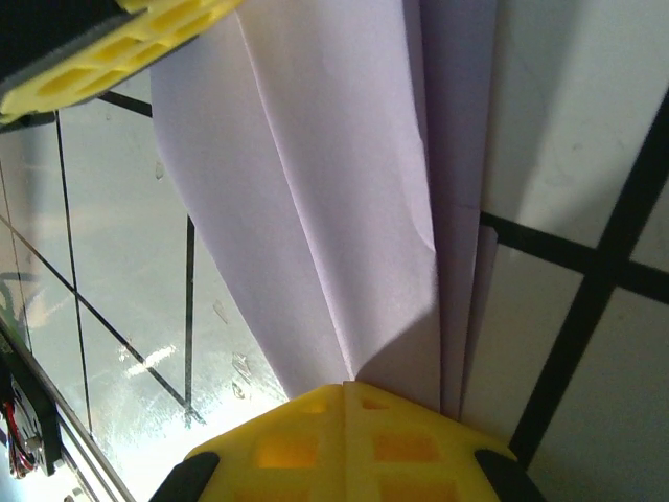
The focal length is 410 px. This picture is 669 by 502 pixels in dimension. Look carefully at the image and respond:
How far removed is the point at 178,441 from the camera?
0.538 ft

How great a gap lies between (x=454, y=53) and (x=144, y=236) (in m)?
0.119

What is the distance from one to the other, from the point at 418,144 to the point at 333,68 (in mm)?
21

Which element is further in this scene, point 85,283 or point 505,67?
point 85,283

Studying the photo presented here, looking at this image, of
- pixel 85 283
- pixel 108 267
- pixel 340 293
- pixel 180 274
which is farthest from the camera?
pixel 85 283

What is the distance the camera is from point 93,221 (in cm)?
16.9

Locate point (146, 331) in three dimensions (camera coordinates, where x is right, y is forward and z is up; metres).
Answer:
(-0.072, 0.159, -0.029)

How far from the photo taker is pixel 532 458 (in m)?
0.070

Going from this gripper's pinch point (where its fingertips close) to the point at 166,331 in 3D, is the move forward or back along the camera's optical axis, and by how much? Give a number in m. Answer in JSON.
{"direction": "forward", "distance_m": 0.055}

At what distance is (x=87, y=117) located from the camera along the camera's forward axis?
0.498ft

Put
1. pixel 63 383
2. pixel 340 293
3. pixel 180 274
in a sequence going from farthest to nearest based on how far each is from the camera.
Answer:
pixel 63 383
pixel 180 274
pixel 340 293

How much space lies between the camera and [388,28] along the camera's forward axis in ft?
0.213

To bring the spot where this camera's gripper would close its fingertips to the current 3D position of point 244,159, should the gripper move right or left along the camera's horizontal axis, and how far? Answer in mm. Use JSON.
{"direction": "left", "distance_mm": 24}

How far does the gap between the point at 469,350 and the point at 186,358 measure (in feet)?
0.343

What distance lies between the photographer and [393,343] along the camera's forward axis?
8.0 cm

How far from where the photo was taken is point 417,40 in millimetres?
64

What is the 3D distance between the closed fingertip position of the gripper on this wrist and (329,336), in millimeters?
16

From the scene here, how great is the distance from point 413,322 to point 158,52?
0.227 ft

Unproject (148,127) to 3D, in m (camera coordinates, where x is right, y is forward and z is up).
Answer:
(-0.057, 0.125, 0.039)

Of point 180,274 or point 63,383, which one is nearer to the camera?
point 180,274

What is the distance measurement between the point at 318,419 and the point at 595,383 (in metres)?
0.045

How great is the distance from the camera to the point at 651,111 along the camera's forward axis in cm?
5.0

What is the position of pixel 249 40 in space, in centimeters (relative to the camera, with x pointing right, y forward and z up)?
(-1.8, 8.6, 4.5)

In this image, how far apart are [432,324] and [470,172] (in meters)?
0.027

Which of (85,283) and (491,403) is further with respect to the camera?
(85,283)

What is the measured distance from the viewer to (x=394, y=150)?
0.070 metres

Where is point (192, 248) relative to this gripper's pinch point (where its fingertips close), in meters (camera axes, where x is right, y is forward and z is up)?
(-0.045, 0.032, 0.037)
